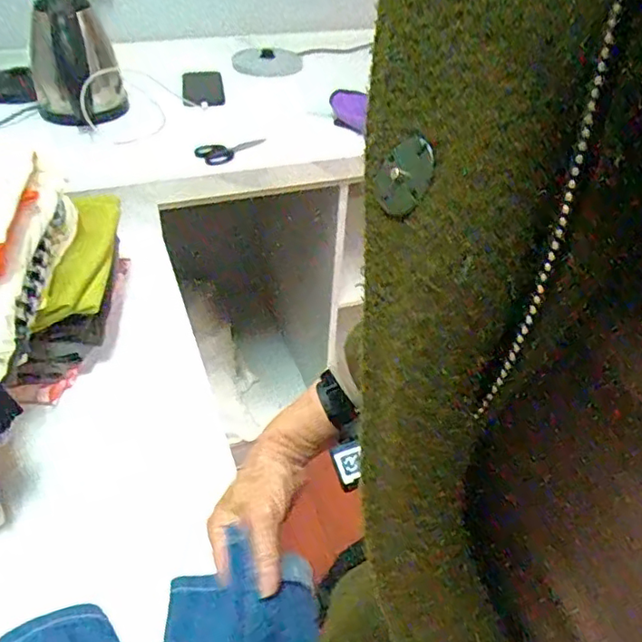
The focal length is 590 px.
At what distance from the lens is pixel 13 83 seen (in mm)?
1301

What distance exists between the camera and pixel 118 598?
137.0 centimetres

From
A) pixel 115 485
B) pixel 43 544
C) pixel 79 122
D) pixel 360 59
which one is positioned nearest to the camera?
pixel 79 122

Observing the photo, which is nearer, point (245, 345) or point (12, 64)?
point (12, 64)

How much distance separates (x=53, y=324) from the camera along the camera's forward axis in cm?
66.1

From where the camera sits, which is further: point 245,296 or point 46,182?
point 245,296

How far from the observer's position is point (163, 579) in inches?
57.10

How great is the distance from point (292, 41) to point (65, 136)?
0.656m

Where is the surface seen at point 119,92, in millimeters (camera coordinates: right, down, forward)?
(-391, -444, 1142)

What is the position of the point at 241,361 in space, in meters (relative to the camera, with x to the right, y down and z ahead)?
(-0.202, 0.103, 1.498)

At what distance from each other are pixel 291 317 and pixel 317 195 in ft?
1.550

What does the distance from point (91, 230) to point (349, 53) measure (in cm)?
104.2

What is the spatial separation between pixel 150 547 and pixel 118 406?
0.377 m

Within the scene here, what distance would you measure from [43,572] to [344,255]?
903 millimetres

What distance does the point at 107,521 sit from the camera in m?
1.363

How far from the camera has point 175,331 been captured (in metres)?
1.294

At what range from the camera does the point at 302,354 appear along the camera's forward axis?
5.308 ft

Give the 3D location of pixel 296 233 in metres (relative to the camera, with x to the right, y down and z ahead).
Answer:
(-0.052, -0.182, 1.226)

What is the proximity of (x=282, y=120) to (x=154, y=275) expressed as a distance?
1.558 feet

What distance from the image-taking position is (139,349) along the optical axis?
1.263 m

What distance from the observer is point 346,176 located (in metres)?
1.060

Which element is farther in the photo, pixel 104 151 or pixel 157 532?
pixel 157 532

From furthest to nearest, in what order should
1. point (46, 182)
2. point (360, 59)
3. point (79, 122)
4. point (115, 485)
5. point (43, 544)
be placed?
point (360, 59) → point (115, 485) → point (43, 544) → point (79, 122) → point (46, 182)
